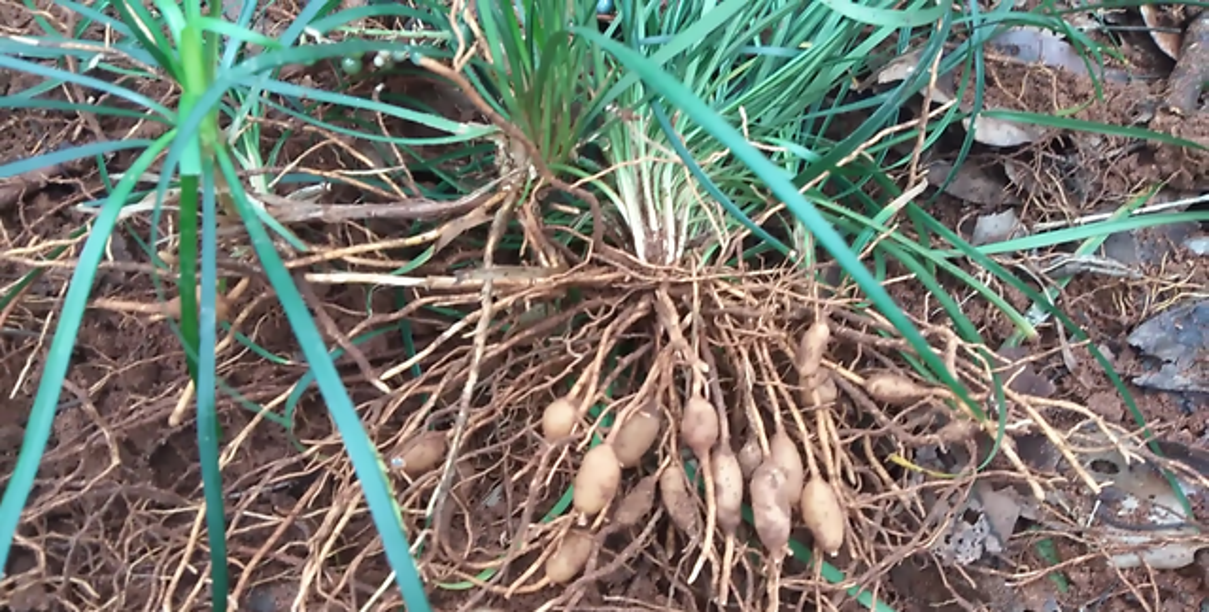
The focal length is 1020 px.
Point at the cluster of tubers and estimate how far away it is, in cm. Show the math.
Pixel: (718, 471)
Edges: (575, 505), (934, 391)
Size in the image = sqrt((934 - 575)^2 + (505 - 391)^2) = 377 px
Real size ≈ 9.9 cm
Depth = focal length * real size / size in the image = 1020 * 9.9 / 377 = 26.8 cm
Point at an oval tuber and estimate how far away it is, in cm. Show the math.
Pixel: (771, 507)
Edges: (766, 461), (777, 558)
Size in the image = sqrt((777 - 766)^2 + (558 - 461)^2) = 98 px
Real size ≈ 2.5 cm
Depth = focal length * real size / size in the image = 1020 * 2.5 / 98 = 26.0 cm
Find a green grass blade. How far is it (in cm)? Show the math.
Pixel: (786, 199)
Edges: (575, 29), (983, 414)
Size in the image = sqrt((983 - 575)^2 + (414 - 29)^2) = 561 px
Real size ≈ 10.9 cm
Depth = focal length * real size / size in the image = 1020 * 10.9 / 561 = 19.8 cm
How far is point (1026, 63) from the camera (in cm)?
35.5
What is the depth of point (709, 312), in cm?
28.3
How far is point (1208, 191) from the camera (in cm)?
33.8
